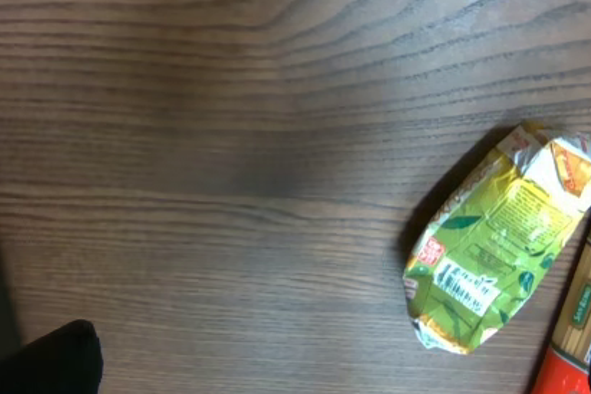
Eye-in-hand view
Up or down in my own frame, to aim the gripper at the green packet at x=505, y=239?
down
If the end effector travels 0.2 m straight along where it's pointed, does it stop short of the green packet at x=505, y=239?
nope
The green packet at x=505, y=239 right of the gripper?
yep
